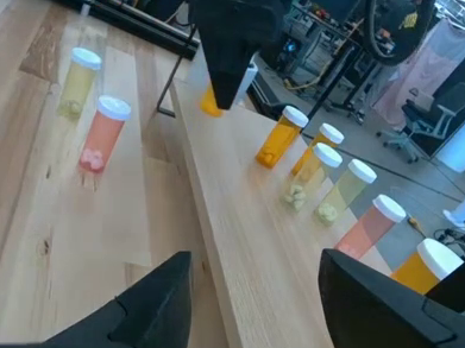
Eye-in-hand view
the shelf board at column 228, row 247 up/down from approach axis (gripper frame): 3 in down.
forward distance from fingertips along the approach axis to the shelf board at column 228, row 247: 6 in.
